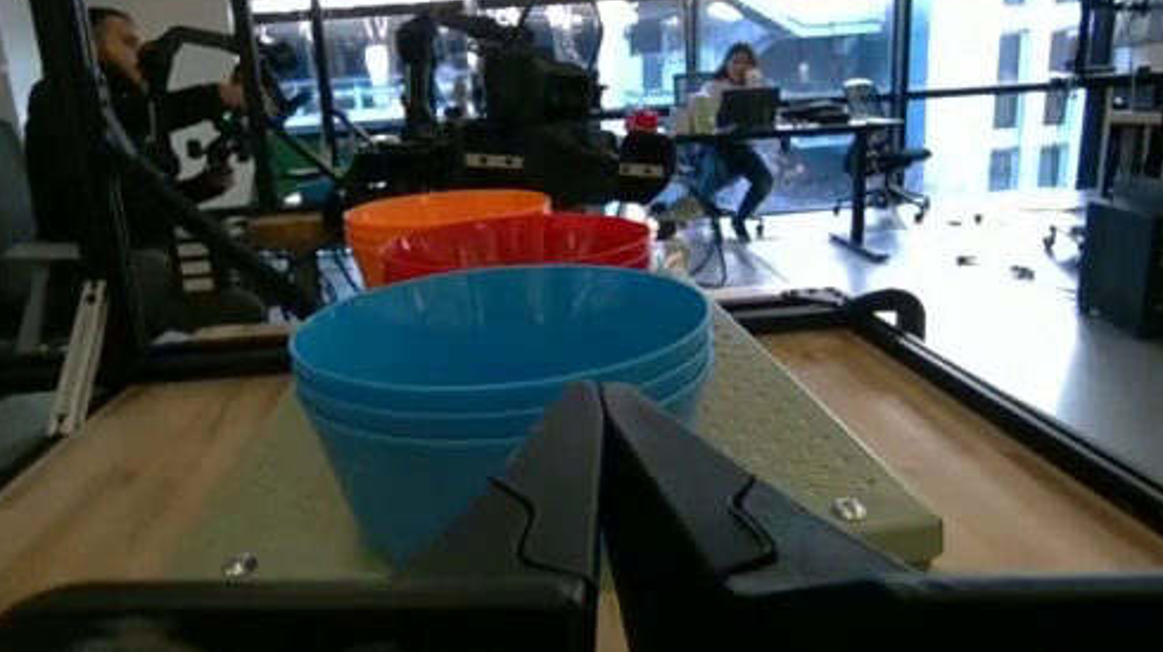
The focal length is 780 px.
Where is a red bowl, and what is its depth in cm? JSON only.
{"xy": [568, 238], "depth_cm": 38.3}
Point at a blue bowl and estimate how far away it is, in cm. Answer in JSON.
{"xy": [461, 342], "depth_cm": 27.4}
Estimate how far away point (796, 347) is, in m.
0.75
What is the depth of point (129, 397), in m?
0.73
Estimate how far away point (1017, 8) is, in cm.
489.0
